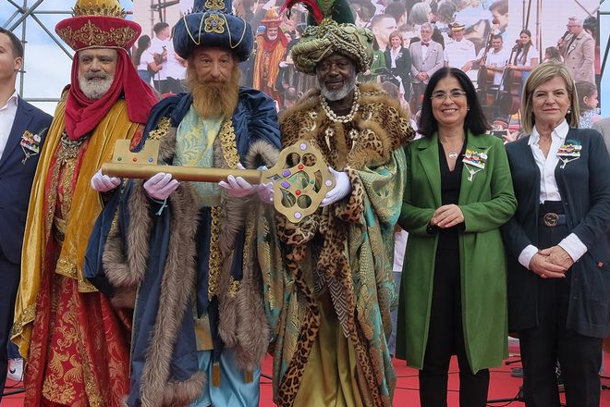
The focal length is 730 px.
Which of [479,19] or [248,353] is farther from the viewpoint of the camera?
[479,19]

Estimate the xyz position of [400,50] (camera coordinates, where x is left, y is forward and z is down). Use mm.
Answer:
(-1380, 10371, -2204)

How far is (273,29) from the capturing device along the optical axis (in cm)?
1061

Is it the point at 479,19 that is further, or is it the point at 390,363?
the point at 479,19

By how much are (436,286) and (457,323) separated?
193 mm

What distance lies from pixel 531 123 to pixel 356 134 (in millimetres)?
997

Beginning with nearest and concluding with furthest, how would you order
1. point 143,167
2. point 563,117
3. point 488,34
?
point 143,167 < point 563,117 < point 488,34

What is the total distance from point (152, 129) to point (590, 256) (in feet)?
7.07

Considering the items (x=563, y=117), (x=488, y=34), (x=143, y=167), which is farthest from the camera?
(x=488, y=34)

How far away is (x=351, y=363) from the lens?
354cm

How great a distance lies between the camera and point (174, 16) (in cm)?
1068

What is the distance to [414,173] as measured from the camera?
3.53 m

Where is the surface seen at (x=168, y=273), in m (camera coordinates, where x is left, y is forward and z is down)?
(0.62, 3.41, 0.31)

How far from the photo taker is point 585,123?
10278 millimetres

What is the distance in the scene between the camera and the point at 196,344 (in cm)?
348

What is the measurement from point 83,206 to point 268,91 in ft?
24.0

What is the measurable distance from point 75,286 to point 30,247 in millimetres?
284

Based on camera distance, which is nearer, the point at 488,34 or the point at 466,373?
the point at 466,373

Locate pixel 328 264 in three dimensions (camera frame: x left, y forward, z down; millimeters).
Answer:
(-110, 3365, 270)

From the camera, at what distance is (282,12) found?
10.2m

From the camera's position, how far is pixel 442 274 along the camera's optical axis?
11.3 feet

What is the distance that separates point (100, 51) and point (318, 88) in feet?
3.68

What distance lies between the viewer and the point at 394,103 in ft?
11.6
